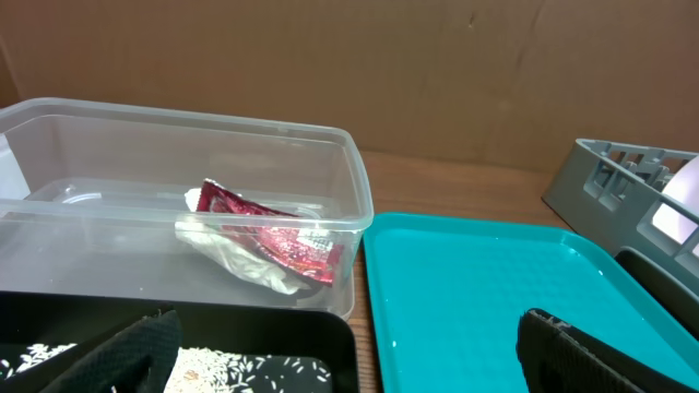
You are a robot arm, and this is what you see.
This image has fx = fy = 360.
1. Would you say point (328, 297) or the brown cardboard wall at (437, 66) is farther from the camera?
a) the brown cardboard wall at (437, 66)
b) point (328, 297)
a) the brown cardboard wall at (437, 66)
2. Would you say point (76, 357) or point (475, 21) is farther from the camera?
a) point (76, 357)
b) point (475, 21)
b) point (475, 21)
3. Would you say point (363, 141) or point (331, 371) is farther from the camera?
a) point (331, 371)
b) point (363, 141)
b) point (363, 141)
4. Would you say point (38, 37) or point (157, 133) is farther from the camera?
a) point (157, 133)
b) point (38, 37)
b) point (38, 37)
